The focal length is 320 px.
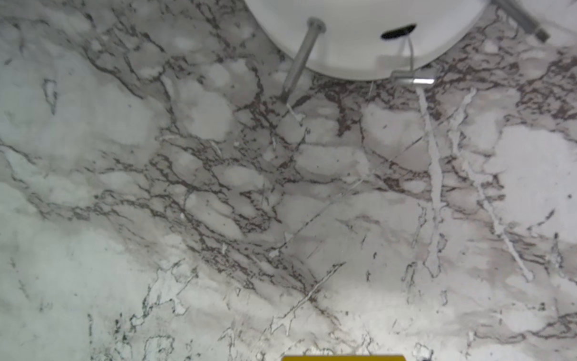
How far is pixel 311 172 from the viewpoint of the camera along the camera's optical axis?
14.6cm

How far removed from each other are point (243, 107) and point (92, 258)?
0.343ft

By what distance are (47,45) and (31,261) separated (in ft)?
0.335

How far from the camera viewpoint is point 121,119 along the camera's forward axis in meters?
0.172

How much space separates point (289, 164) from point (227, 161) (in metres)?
0.030

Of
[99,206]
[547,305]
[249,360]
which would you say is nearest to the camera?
[547,305]

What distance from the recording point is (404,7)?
0.098 m

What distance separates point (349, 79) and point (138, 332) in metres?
0.152

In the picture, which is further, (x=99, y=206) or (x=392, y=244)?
(x=99, y=206)

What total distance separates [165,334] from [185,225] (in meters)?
0.052

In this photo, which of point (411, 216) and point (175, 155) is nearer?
point (411, 216)

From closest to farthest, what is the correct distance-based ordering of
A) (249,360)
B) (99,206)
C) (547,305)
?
(547,305) < (249,360) < (99,206)

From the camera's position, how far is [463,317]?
126mm

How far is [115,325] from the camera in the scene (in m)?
0.171

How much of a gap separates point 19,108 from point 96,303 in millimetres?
100

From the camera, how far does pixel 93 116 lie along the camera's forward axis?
176 millimetres

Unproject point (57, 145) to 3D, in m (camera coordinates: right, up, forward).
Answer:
(-0.113, 0.015, 0.181)

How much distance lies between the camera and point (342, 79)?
143 mm

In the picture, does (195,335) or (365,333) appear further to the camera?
(195,335)

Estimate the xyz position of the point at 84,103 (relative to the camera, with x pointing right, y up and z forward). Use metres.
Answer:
(-0.098, 0.034, 0.178)

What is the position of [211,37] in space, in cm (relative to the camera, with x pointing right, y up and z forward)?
(-3.4, 6.1, 16.0)

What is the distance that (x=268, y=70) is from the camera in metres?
0.152

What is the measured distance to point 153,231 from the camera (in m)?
0.167
